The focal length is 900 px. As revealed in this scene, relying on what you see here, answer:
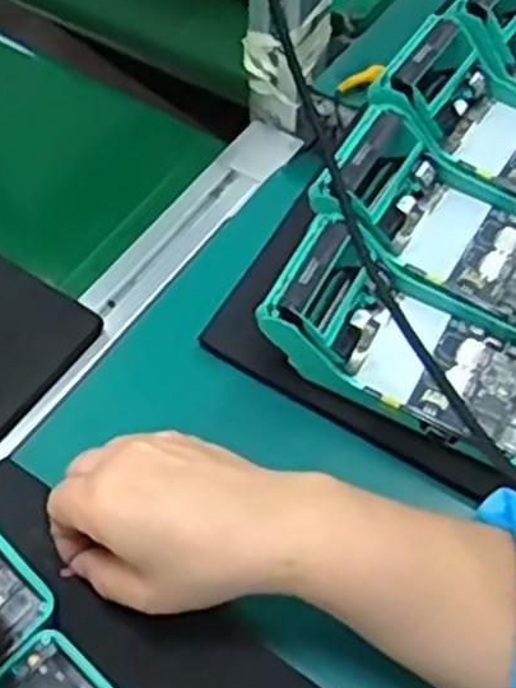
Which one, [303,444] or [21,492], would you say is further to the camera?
[303,444]

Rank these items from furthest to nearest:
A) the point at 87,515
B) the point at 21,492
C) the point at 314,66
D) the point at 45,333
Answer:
the point at 314,66
the point at 45,333
the point at 21,492
the point at 87,515

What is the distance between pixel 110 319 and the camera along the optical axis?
1.827 ft

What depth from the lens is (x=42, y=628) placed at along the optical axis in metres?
0.429

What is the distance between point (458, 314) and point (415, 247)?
0.050m

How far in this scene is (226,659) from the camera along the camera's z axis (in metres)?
0.436

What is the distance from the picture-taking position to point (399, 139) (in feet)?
1.751

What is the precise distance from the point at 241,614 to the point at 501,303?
0.220 meters

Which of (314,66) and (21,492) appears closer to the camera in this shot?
(21,492)

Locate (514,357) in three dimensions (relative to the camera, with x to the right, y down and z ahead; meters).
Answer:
(0.139, 0.006, 0.503)

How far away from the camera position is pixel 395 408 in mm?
489

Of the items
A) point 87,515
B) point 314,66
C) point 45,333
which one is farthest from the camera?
point 314,66

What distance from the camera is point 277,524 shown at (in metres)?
0.392

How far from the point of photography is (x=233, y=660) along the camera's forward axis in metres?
0.436

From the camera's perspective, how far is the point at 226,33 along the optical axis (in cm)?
68.2

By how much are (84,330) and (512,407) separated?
0.244 meters

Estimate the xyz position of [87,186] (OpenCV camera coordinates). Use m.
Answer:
(-0.209, -0.193, 1.075)

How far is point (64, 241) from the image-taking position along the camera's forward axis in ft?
3.569

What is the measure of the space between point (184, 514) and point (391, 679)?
0.420 ft

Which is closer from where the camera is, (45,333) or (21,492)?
(21,492)

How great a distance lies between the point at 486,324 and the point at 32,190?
701 millimetres

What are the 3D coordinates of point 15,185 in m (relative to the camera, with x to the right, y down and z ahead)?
(-0.288, -0.189, 1.040)

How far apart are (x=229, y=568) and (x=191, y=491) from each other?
0.036 m
